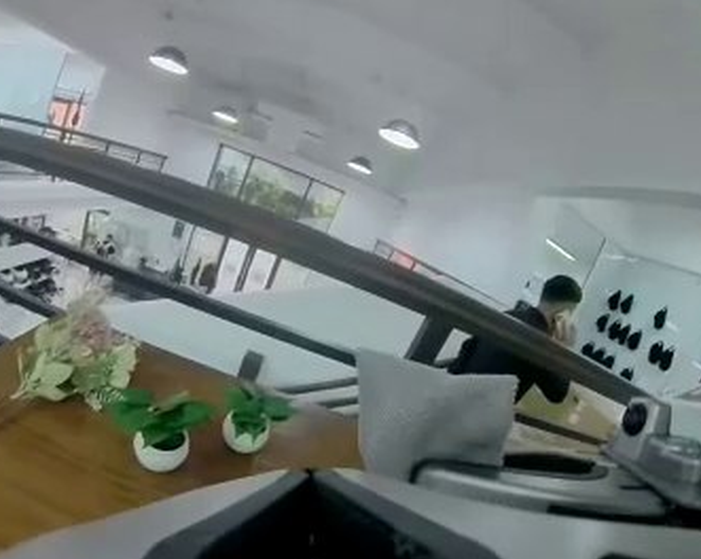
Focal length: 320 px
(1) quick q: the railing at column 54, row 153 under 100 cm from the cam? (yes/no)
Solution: yes
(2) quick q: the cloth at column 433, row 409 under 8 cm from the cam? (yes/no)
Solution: no
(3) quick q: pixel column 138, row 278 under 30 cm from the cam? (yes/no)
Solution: no
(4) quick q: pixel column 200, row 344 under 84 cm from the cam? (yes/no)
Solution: no
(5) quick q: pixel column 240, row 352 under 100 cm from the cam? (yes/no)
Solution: no
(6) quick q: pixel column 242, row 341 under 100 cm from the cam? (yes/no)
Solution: no
